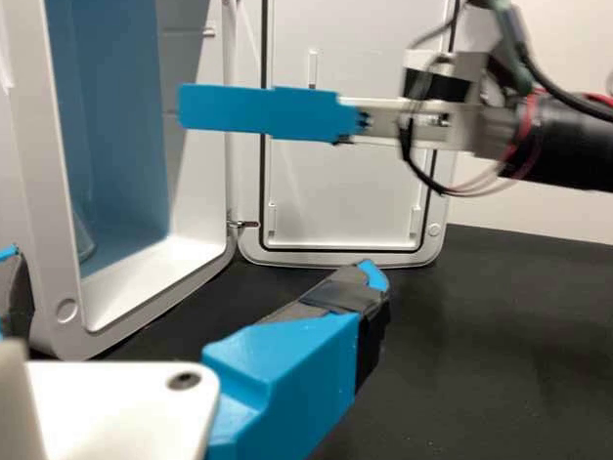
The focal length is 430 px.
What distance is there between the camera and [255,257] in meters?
0.55

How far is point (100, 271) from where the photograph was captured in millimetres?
460

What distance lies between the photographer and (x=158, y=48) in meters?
0.49

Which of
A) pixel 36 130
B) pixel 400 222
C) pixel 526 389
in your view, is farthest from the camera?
pixel 400 222

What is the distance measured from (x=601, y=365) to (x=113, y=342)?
423mm

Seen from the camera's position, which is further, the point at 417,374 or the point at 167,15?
the point at 167,15

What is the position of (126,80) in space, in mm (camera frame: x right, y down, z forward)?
(-209, -174, 513)

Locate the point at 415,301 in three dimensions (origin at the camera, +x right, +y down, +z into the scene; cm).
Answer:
(12.0, 7.9, 48.5)

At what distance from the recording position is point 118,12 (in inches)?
19.35

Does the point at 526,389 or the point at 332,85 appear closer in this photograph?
the point at 526,389

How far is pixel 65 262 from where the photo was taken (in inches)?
12.65

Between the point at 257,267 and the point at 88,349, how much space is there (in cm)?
23.6

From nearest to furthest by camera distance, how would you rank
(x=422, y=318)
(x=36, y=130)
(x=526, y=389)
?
(x=36, y=130), (x=526, y=389), (x=422, y=318)

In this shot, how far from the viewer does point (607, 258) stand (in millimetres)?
620

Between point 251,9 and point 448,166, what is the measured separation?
28.5cm

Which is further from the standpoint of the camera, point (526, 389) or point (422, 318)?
point (422, 318)

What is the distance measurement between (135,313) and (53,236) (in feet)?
0.37

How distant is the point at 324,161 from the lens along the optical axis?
0.52 metres

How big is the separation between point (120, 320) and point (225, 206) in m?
0.18

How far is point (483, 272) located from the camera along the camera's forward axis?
56.3 cm

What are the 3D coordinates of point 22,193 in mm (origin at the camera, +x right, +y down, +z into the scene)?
(-183, -23, 287)

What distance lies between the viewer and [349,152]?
520 mm

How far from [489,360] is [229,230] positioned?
31.8 cm
